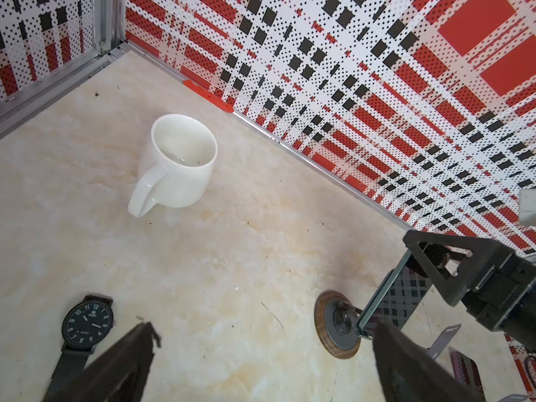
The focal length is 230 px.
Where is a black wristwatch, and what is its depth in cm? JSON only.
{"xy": [87, 324], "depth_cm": 22.2}
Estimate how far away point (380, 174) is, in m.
0.619
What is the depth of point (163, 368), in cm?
24.3
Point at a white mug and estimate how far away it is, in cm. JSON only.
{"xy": [163, 172], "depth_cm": 26.2}
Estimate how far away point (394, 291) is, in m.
0.297
